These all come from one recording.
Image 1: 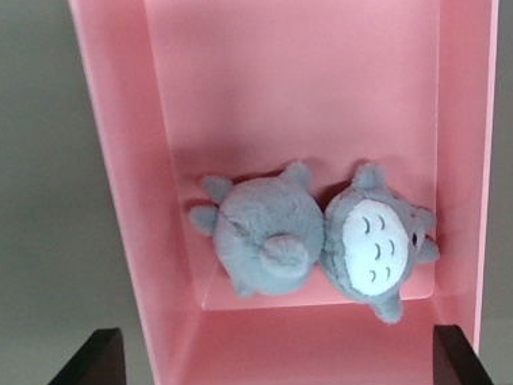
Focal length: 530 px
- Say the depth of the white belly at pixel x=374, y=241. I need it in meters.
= 0.378
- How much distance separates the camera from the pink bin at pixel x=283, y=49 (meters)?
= 0.391
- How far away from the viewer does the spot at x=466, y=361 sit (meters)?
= 0.124
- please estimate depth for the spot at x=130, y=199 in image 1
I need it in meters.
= 0.370
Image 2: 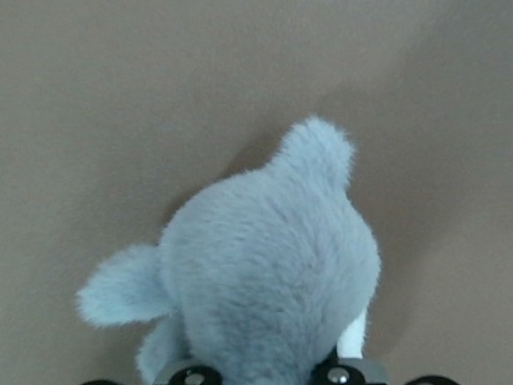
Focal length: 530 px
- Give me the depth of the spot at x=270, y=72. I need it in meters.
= 0.179
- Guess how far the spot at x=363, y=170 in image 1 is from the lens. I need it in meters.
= 0.400
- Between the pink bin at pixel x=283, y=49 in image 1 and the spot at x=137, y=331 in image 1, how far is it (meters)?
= 0.305
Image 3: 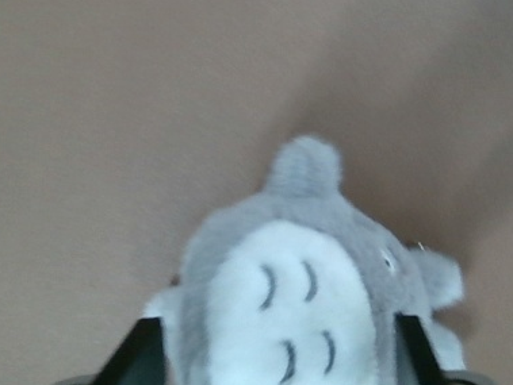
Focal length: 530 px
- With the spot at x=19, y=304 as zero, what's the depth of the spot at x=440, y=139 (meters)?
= -0.054
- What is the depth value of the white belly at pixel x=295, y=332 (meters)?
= 0.152
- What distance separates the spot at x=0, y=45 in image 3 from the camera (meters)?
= 0.216
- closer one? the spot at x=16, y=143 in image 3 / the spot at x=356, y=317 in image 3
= spot at x=356, y=317 in image 3
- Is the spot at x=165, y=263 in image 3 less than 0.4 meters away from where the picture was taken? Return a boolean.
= True
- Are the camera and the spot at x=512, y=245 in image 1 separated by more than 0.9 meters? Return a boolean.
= False
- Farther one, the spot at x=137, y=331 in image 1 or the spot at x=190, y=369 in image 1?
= spot at x=137, y=331 in image 1
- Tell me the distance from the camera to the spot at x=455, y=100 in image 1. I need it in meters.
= 0.356
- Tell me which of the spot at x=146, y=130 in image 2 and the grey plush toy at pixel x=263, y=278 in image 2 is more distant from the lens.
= spot at x=146, y=130 in image 2
